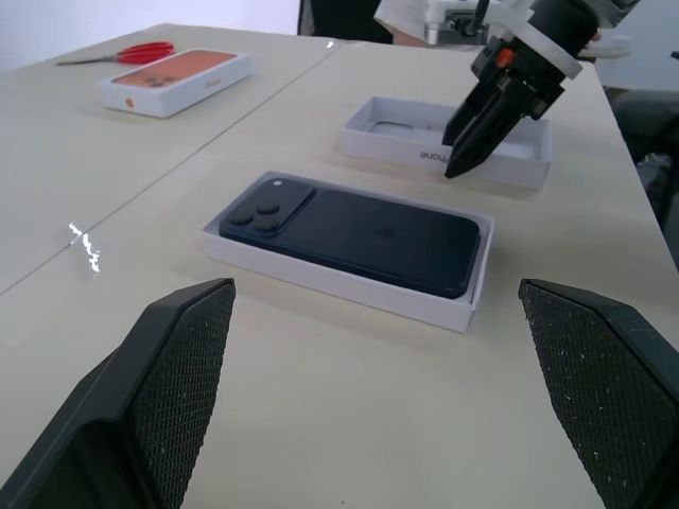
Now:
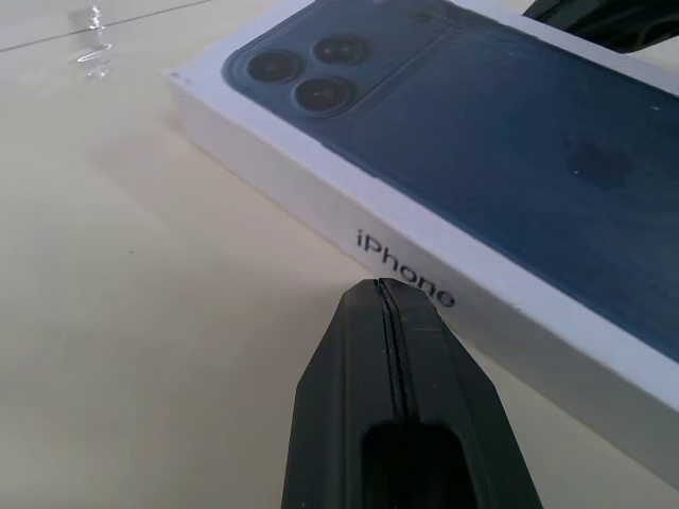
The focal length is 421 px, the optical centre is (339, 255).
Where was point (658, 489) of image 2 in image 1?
[424, 339]
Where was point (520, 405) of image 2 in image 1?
[368, 325]
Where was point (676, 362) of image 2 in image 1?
[404, 288]
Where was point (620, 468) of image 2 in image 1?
[410, 336]
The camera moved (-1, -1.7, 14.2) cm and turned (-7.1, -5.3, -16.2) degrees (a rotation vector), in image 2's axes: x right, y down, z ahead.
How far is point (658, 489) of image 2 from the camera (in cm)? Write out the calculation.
Match in image 1: (424, 339)
Lens distortion: small
Without the rotation = (424, 339) rotated by (7.1, 5.3, 16.2) degrees = (443, 313)
Parallax in x = 443 − 658 = -215 px
Pixels from centre = 443 − 339 = 104 px
Depth = (focal length × move right − pixels from centre × move ahead) / parallax = (421 × (-1) − 104 × 14.2) / (-215) = (-421 − 1476.8) / (-215) = -1897.8 / (-215) = 8.8 cm
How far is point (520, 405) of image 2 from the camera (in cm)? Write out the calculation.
Match in image 1: (368, 325)
Lens distortion: small
Without the rotation = (368, 325) rotated by (7.1, 5.3, 16.2) degrees = (393, 284)
Parallax in x = 393 − 520 = -127 px
Pixels from centre = 393 − 339 = 54 px
Depth = (focal length × move right − pixels from centre × move ahead) / parallax = (421 × (-1) − 54 × 14.2) / (-127) = (-421 − 766.8) / (-127) = -1187.8 / (-127) = 9.4 cm
